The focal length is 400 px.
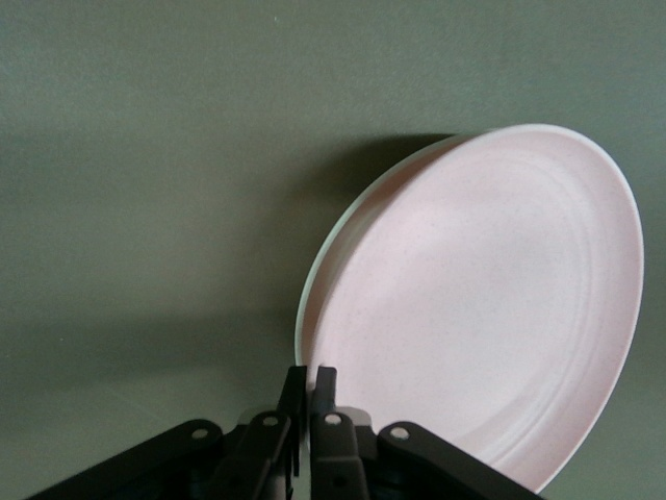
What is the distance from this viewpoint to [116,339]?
189 mm

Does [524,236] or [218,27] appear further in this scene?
[524,236]

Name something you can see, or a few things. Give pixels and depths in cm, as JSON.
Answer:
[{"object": "beige plate", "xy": [313, 297], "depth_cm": 16.8}]

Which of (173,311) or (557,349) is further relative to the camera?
(557,349)

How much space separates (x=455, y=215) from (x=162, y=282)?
138mm

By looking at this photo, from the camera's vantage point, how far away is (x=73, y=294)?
0.18 m

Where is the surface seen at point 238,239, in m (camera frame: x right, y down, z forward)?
(-0.046, -0.007, 0.190)

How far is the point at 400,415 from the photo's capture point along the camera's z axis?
20.3 centimetres

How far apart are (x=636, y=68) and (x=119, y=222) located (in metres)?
0.27

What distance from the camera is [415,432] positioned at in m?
0.11

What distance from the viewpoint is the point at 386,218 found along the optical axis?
0.16 meters

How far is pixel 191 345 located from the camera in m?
0.20

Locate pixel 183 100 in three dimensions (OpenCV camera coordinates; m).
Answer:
(-0.063, -0.064, 0.166)

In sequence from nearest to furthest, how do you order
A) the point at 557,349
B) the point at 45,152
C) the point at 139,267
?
1. the point at 45,152
2. the point at 139,267
3. the point at 557,349

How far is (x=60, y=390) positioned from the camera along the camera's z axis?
0.19m

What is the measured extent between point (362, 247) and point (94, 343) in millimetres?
134

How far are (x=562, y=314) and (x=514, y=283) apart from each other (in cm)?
4.1

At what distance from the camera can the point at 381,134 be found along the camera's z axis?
0.19m
